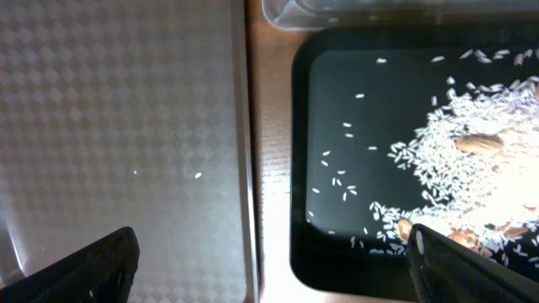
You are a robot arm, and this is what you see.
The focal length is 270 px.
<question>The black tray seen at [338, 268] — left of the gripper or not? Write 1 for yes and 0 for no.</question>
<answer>0</answer>
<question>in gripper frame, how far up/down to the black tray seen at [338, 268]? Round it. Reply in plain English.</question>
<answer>The up/down move of the end effector in its own frame that lines it up with the black tray seen at [338, 268] is 11 cm down.</answer>
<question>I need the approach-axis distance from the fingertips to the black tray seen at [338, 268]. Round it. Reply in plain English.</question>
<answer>The remaining forward travel before the fingers are even with the black tray seen at [338, 268] is 9 cm.</answer>
